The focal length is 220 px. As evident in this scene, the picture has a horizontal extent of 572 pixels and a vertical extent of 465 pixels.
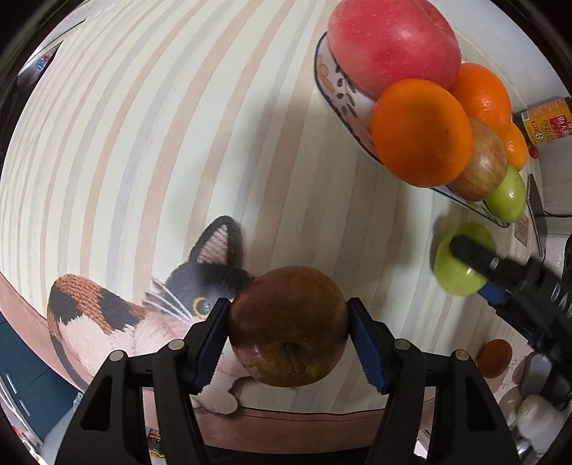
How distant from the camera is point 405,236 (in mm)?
154

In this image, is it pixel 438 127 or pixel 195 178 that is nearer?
pixel 438 127

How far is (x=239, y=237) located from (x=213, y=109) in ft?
0.318

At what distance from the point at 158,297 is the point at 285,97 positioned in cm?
17.4

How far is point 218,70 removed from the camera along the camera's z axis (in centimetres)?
12.9

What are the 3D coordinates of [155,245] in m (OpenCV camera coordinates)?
(-0.092, 0.002, 0.133)

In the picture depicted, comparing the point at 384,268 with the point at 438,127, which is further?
the point at 384,268

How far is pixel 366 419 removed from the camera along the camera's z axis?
0.540 feet

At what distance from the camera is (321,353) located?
0.090m

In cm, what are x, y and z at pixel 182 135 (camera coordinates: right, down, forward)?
(-7.5, -7.8, 13.0)

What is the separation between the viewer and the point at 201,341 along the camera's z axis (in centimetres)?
7.6

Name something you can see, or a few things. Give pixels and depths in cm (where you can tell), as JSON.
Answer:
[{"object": "plate", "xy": [338, 89], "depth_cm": 12.7}, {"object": "red apple", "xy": [393, 39]}, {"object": "green apple", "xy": [450, 265], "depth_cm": 12.5}, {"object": "striped tablecloth", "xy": [143, 143], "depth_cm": 12.7}, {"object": "small orange", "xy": [495, 358]}, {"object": "brown apple", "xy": [288, 327], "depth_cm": 8.7}]

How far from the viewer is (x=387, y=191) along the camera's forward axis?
0.491ft

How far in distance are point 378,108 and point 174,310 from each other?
180mm

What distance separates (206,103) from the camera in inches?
5.13

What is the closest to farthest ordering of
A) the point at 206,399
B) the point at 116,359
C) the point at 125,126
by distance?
1. the point at 116,359
2. the point at 125,126
3. the point at 206,399

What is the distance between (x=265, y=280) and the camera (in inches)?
3.99
